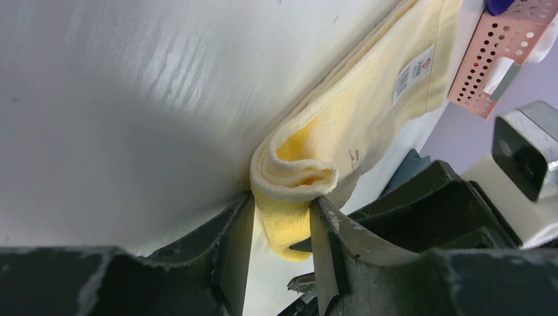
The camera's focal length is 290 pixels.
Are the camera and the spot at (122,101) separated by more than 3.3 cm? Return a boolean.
true

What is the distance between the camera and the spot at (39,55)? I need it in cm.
5.7 cm

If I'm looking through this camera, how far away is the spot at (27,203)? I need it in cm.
6.9 cm

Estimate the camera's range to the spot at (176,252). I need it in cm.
7.1 cm

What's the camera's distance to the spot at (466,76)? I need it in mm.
509 mm

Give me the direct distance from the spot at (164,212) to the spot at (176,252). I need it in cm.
4.2 cm

